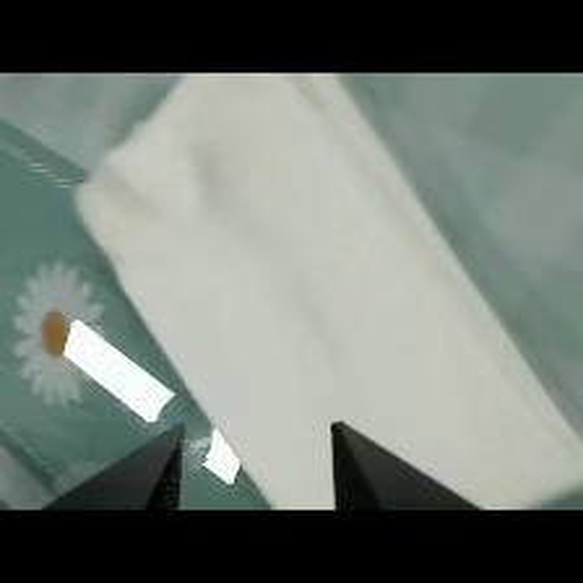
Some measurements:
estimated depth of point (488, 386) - 12.0 inches
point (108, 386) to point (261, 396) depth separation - 3.6 inches
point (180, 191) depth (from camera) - 15.7 inches
